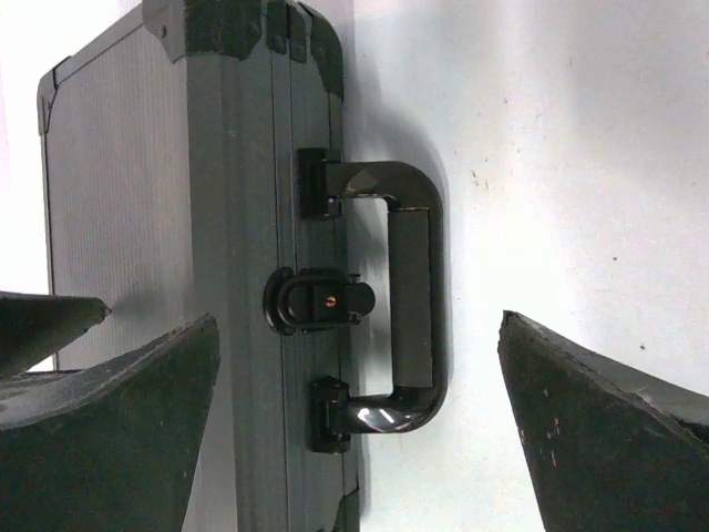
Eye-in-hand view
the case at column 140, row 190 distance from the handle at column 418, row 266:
5.7 inches.
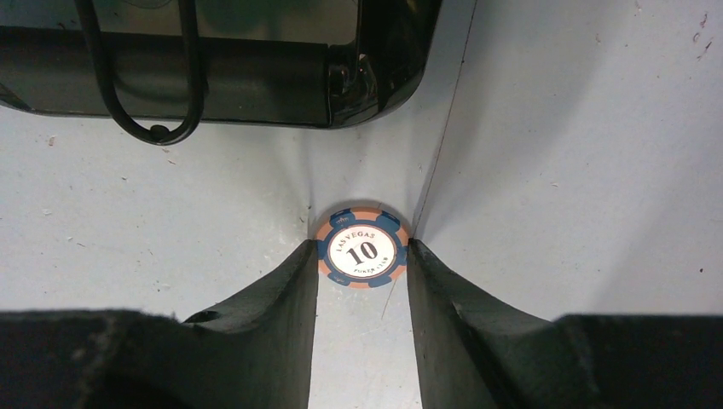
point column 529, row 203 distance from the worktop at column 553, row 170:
0.6 inches.
